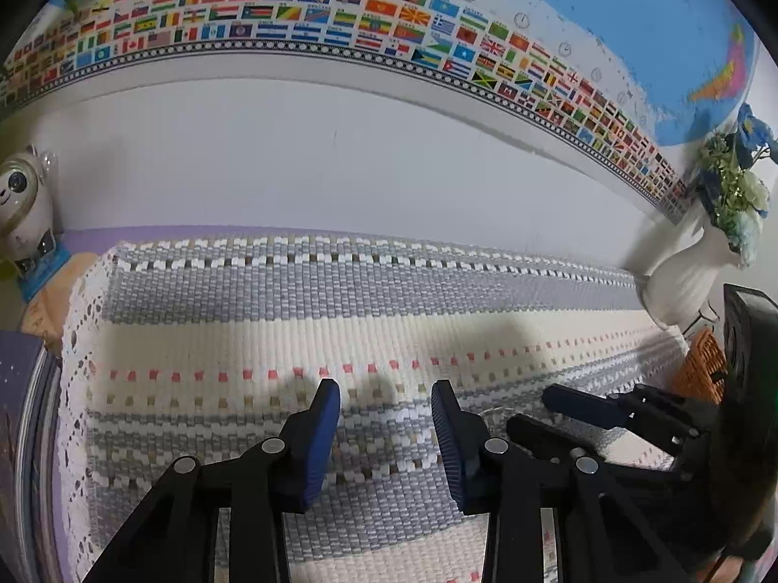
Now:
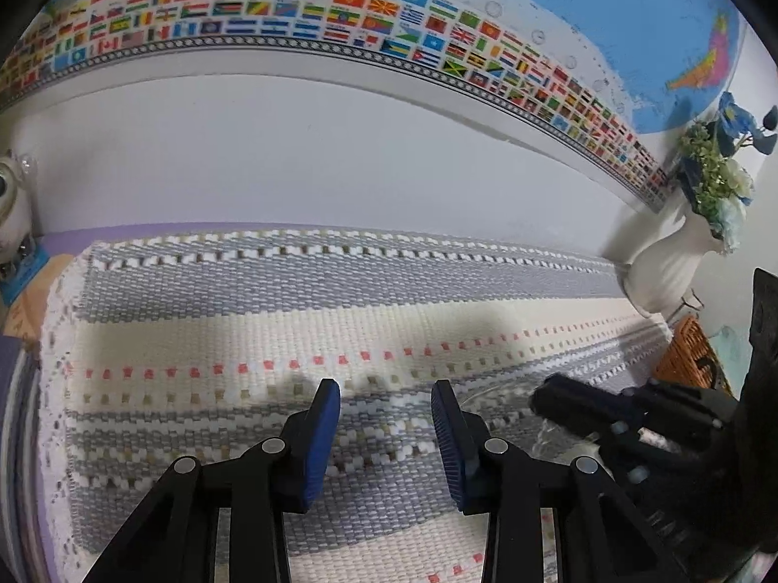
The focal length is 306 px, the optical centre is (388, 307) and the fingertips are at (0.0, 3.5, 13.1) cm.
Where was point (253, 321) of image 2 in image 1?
[282, 328]
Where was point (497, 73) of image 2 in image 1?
[526, 85]
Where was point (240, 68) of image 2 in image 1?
[270, 73]
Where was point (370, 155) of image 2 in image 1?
[400, 165]
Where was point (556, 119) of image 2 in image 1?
[581, 132]
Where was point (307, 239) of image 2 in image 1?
[337, 247]
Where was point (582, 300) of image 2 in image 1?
[602, 312]
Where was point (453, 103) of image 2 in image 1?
[482, 114]
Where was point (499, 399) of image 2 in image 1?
[523, 410]
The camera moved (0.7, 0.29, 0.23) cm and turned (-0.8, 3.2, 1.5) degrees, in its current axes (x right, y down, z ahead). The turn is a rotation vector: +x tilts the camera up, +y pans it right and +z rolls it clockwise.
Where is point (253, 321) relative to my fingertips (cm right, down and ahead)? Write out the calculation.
In image 1: (282, 328)
Lens distortion: too large to triangulate
Estimated depth ≈ 14.9 cm
Right of the camera ≈ -7.1 cm
Down from the camera ≈ 0.8 cm
Offset = (right, down, depth) − fingertips = (-7.1, 0.8, 14.9) − (0.0, 3.5, 13.1) = (-7.1, -2.7, 1.8) cm
Between the fingers? no
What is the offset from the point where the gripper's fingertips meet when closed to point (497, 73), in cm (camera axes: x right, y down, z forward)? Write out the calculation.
In image 1: (526, 85)
Lens distortion: too large to triangulate
Estimated depth ≈ 15.3 cm
Right of the camera ≈ 7.4 cm
Down from the camera ≈ -15.8 cm
Offset = (right, down, depth) − fingertips = (7.4, -15.8, 15.3) − (0.0, 3.5, 13.1) = (7.4, -19.3, 2.2) cm
Between the fingers? no
